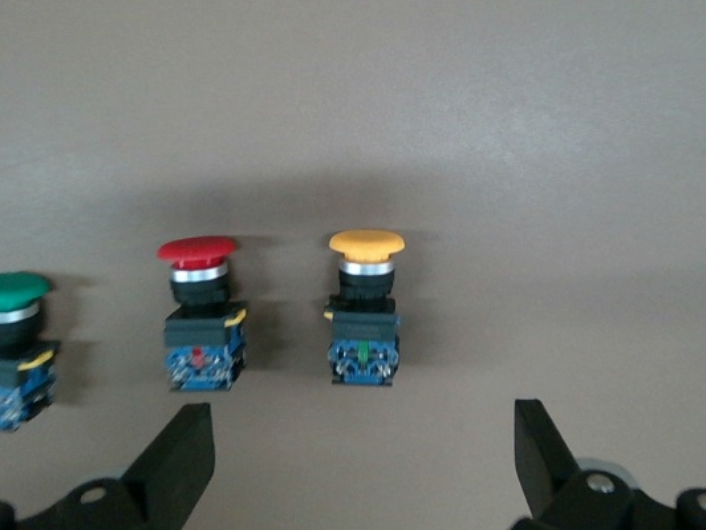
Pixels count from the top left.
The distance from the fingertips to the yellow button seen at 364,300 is 0.104 m.
